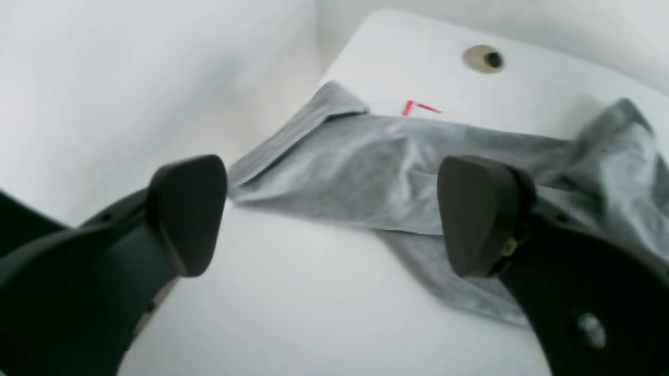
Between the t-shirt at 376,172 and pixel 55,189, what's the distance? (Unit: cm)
41.5 cm.
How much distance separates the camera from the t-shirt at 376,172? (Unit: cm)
33.6 cm.
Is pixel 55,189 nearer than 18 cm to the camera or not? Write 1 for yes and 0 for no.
0
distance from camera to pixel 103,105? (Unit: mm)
376 mm.
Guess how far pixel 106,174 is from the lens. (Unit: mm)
418 mm.
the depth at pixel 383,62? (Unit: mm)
478 mm.
